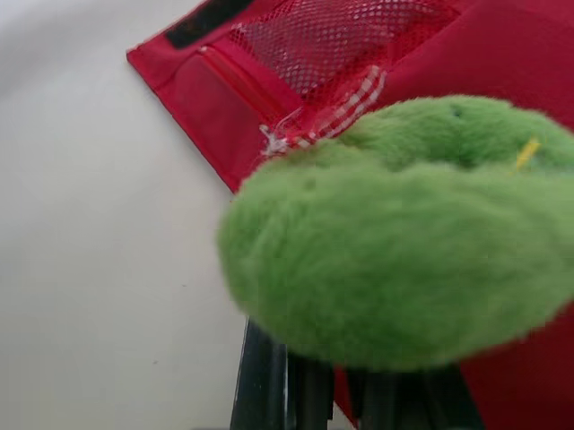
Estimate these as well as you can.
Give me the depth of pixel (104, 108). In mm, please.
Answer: 221 millimeters.
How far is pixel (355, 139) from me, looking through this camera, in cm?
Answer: 6.9 centimeters.
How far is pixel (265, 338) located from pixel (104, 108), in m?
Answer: 0.213 meters.
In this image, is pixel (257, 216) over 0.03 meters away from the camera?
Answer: Yes.
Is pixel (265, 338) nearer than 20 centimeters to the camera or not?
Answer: Yes.
